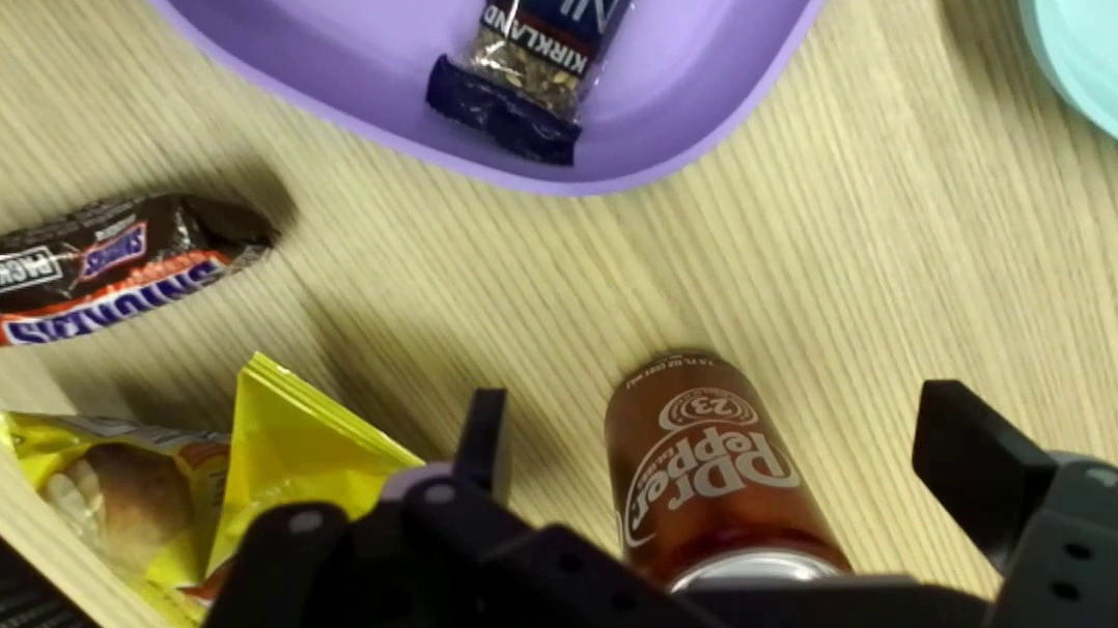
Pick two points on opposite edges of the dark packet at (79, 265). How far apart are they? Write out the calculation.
Real size ≈ 3.4 cm
Edge pixels: (62, 217), (102, 328)
Size in pixels = √((102 - 62)² + (328 - 217)²) = 118 px
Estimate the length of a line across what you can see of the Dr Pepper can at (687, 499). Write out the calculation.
Real size ≈ 5.1 cm
Edge pixels: (620, 535), (784, 447)
Size in pixels = √((784 - 620)² + (535 - 447)²) = 186 px
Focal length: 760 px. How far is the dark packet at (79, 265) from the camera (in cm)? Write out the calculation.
Depth = focal length × real size / size in pixels = 760 × 3.4 / 118 = 21.9 cm
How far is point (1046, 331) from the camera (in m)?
0.265
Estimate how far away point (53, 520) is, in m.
0.283
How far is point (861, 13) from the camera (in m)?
0.222
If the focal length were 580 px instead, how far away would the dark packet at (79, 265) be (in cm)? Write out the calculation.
Depth = focal length × real size / size in pixels = 580 × 3.4 / 118 = 16.7 cm
